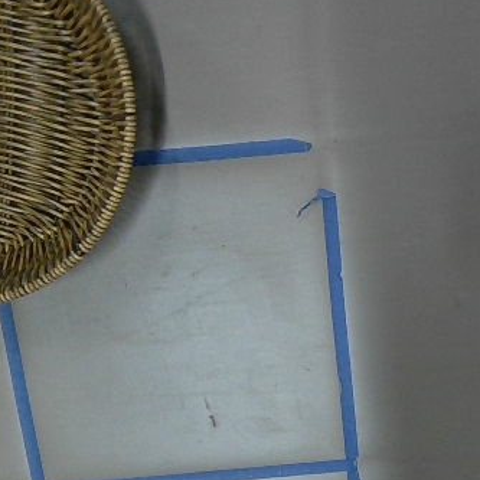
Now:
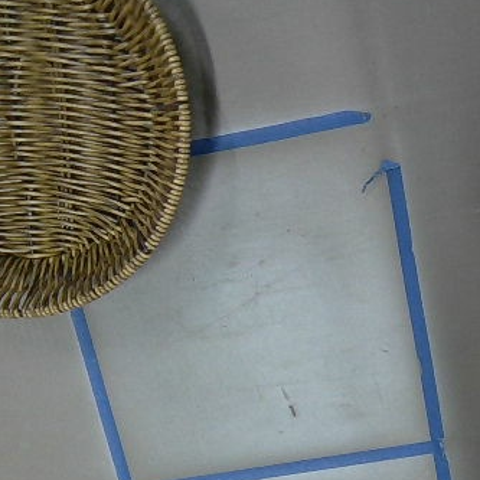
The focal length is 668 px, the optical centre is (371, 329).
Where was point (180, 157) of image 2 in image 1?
[123, 166]
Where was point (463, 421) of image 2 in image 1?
[378, 442]
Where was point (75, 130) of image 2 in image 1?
[21, 129]
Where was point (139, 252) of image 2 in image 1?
[72, 254]
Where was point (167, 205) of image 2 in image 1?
[105, 210]
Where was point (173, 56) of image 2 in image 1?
[125, 70]
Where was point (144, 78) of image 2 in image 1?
[96, 87]
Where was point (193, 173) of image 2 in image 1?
[135, 183]
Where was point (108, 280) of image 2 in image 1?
[39, 278]
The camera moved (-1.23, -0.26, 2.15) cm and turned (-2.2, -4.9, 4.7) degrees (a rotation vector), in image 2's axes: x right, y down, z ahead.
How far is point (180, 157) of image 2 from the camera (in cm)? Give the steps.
In image 1: (123, 166)
Lens distortion: small
Corrected for the turn = (123, 166) rotated by (2.2, 4.9, -4.7) degrees = (171, 162)
Parallax in x = 171 − 180 = -9 px, too small to triangulate
Depth by eye ≈ 40.4 cm
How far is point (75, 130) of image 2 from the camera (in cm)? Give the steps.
In image 1: (21, 129)
Lens distortion: small
Corrected for the turn = (21, 129) rotated by (2.2, 4.9, -4.7) degrees = (72, 136)
Parallax in y = 136 − 130 = 6 px, too small to triangulate
Depth by eye ≈ 43.3 cm
